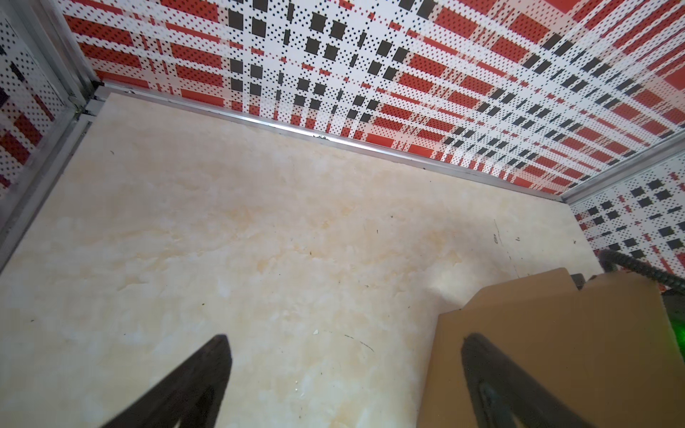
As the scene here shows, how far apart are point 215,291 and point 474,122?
22.96 inches

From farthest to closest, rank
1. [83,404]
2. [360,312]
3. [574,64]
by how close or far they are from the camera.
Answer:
[574,64]
[360,312]
[83,404]

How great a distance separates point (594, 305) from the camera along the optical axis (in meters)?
0.210

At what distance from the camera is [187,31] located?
1.130ft

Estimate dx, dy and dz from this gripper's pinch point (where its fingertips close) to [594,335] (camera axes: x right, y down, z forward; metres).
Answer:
(0.204, 0.045, 0.103)

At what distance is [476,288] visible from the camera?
0.454 metres

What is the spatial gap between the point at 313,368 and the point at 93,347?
0.745ft

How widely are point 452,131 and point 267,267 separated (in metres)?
0.492

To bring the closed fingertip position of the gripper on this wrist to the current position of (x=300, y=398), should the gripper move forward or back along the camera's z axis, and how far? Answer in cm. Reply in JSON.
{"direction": "forward", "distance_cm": 18.9}

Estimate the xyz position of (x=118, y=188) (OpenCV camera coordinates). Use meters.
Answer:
(-0.297, -0.028, 0.312)

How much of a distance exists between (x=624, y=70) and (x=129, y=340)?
0.852m

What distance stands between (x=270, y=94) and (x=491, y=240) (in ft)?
1.758

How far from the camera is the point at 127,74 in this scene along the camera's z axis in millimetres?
385

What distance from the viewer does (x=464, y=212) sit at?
1.779ft

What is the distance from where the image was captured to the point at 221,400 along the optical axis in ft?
0.293

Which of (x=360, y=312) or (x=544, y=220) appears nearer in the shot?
(x=360, y=312)

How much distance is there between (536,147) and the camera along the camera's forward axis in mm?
622

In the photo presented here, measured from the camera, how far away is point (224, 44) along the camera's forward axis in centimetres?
36.5

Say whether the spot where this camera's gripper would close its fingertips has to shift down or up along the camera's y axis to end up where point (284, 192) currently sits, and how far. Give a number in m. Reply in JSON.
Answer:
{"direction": "up", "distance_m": 0.081}

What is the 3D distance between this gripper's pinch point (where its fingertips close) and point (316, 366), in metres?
0.251

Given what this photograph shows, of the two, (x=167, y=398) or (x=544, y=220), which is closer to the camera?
(x=167, y=398)

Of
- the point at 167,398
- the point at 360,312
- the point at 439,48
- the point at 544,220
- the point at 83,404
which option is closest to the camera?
the point at 167,398

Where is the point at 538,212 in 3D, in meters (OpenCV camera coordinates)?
(0.515, 0.004, 0.650)

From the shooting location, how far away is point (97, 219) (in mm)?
289

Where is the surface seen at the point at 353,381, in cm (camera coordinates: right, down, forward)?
(0.7, 20.6, 31.1)

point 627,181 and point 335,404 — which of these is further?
point 627,181

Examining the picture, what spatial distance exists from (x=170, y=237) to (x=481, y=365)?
13.94 inches
